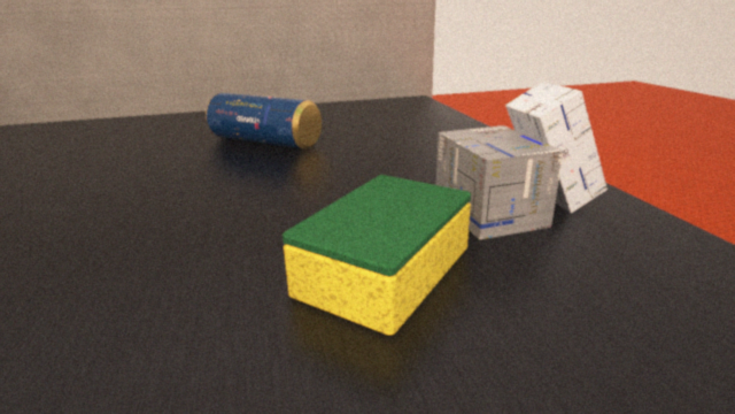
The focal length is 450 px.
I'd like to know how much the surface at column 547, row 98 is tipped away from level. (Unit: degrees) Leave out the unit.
27
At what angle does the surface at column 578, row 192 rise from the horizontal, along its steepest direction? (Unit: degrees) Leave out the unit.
90
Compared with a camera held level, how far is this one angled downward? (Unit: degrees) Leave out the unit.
24
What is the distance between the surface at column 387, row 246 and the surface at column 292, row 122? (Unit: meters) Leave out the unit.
0.292
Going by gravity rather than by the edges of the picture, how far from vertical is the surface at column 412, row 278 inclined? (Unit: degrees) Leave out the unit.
0
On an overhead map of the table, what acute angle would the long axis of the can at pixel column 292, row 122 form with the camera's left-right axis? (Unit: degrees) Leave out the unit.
28
